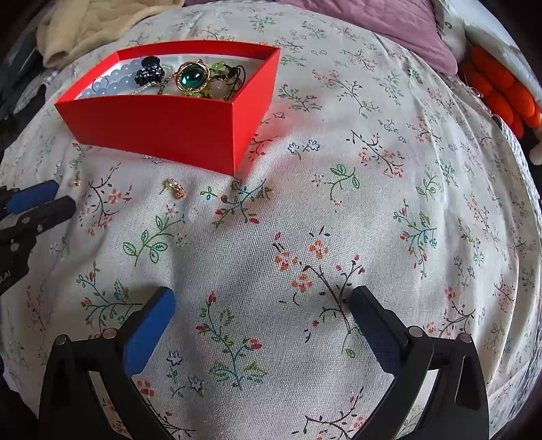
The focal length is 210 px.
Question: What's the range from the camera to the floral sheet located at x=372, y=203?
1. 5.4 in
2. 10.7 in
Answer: 1

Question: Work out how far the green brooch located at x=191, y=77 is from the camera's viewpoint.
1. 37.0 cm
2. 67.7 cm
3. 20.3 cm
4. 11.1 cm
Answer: 4

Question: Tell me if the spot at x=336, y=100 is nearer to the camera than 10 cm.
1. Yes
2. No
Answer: 2

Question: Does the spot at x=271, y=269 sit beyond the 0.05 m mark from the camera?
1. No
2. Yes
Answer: 2

